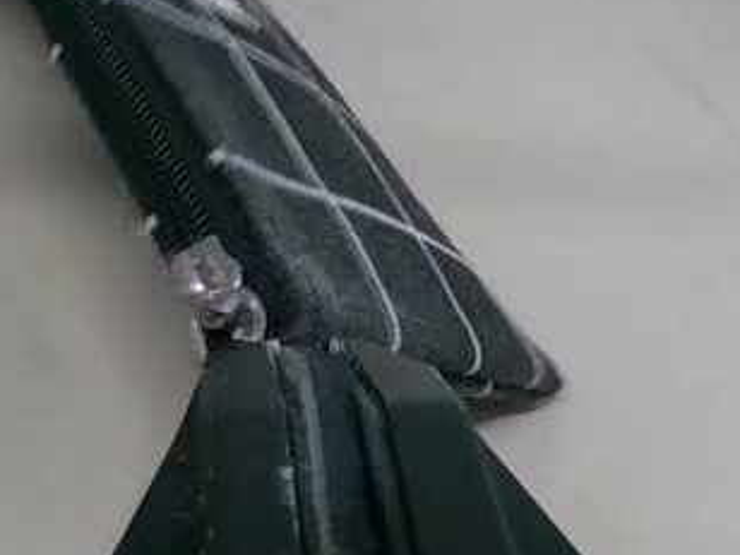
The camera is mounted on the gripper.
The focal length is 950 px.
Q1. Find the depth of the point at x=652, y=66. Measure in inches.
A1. Roughly 14.6 inches.

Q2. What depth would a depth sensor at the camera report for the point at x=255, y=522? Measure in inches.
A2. Roughly 2.5 inches.

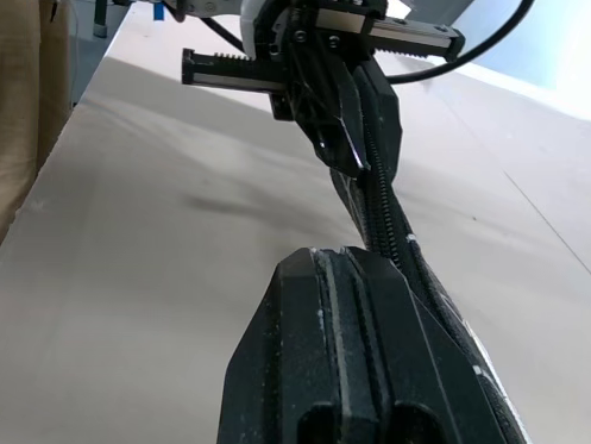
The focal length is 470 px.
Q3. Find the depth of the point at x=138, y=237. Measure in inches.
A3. Roughly 9.0 inches.

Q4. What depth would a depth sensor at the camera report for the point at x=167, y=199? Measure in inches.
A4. Roughly 10.1 inches.

